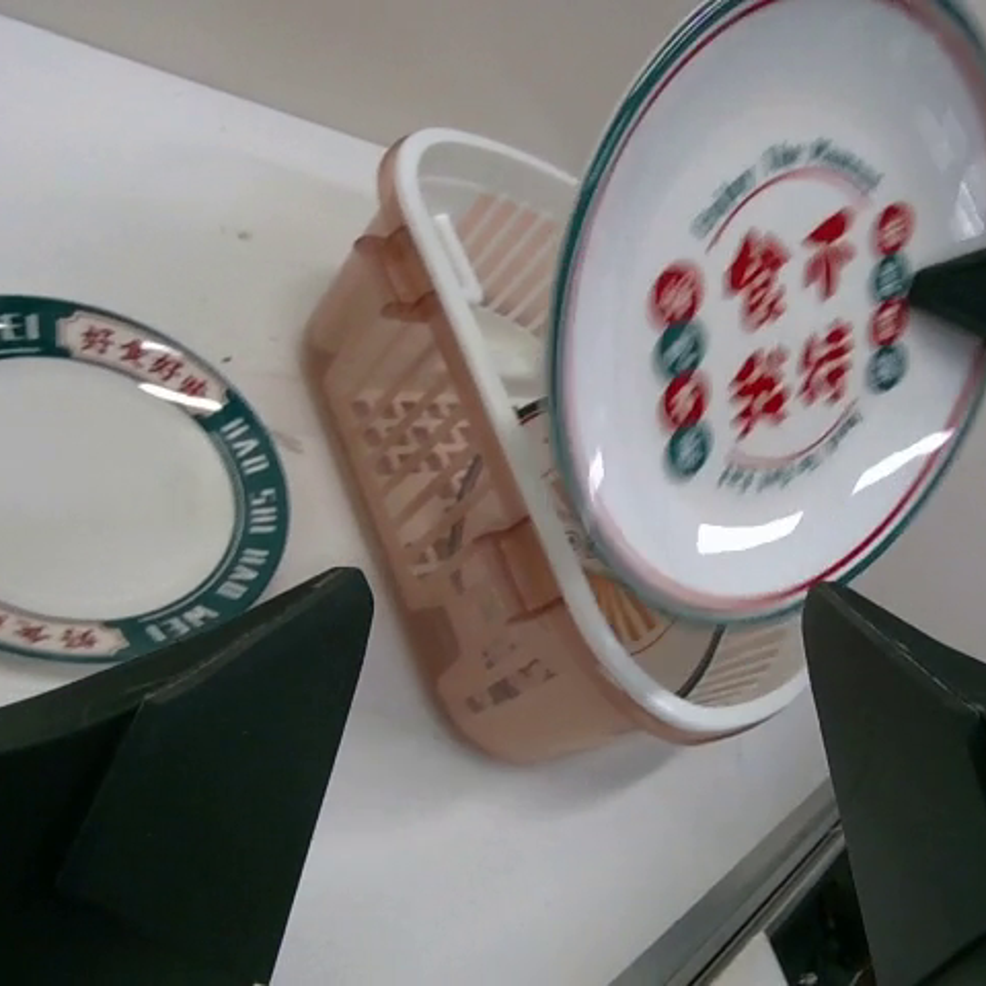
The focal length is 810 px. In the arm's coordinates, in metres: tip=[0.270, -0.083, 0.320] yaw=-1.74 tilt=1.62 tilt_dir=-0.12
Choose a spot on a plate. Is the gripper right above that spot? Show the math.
Plate: at (763, 411)
Going straight down, the gripper lands at: (56, 931)
Offset right in the picture ≈ 0.079 m
Offset up in the picture ≈ 0.116 m
Picture right, in the arm's axes = (cos(yaw), sin(yaw)) = (cos(-1.74), sin(-1.74)) = (-0.168, -0.986)
Picture up, in the arm's axes = (-sin(yaw), cos(yaw)) = (0.986, -0.168)
Move = offset right × picture right + offset up × picture up = 0.079 × (-0.168, -0.986) + 0.116 × (0.986, -0.168) = (0.101, -0.097) m
Goal = tip + move = (0.270, -0.083) + (0.101, -0.097) = (0.371, -0.180) m
Distance to move = √(0.101² + (-0.097)²) = 0.140 m
Lined up (within 0.02 m)? 0.140 ≥ 0.02, so no
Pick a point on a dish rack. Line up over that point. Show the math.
Dish rack: at (528, 637)
Going straight down, the gripper lands at: (56, 931)
Offset right in the picture ≈ 0.133 m
Offset up in the picture ≈ 0.144 m
Picture right, in the arm's axes = (cos(yaw), sin(yaw)) = (cos(-1.74), sin(-1.74)) = (-0.168, -0.986)
Picture up, in the arm's axes = (-sin(yaw), cos(yaw)) = (0.986, -0.168)
Move = offset right × picture right + offset up × picture up = 0.133 × (-0.168, -0.986) + 0.144 × (0.986, -0.168) = (0.120, -0.155) m
Goal = tip + move = (0.270, -0.083) + (0.120, -0.155) = (0.390, -0.238) m
Distance to move = √(0.120² + (-0.155)²) = 0.196 m
Lined up already (within 0.02 m)? 0.196 ≥ 0.02, so no
